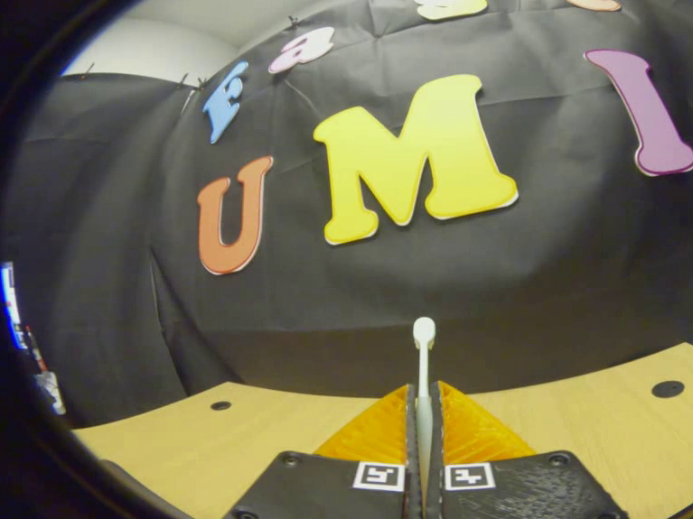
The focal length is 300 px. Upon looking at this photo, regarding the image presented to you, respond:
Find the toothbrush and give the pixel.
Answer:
(423, 351)

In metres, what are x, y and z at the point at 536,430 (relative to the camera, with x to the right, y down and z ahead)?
(0.230, 0.269, 0.260)

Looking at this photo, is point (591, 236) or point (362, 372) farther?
point (362, 372)

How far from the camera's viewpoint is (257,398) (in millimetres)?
607

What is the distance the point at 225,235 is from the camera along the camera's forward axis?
72.7 centimetres

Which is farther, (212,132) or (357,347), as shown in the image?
(212,132)

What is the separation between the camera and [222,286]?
2.324 ft

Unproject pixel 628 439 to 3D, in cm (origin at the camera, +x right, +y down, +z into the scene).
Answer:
(29.6, 24.9, 14.3)

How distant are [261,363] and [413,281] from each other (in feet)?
1.463

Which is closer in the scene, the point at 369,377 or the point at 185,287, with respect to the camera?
the point at 369,377

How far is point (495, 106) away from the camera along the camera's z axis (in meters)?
0.397

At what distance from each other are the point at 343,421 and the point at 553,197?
0.555 metres

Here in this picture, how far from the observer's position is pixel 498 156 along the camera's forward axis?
1.298 feet

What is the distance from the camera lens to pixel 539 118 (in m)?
0.351

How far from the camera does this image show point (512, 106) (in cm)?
37.9

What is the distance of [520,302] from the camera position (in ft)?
1.239

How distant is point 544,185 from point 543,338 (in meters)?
0.281

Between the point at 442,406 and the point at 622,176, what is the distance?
1.508 feet
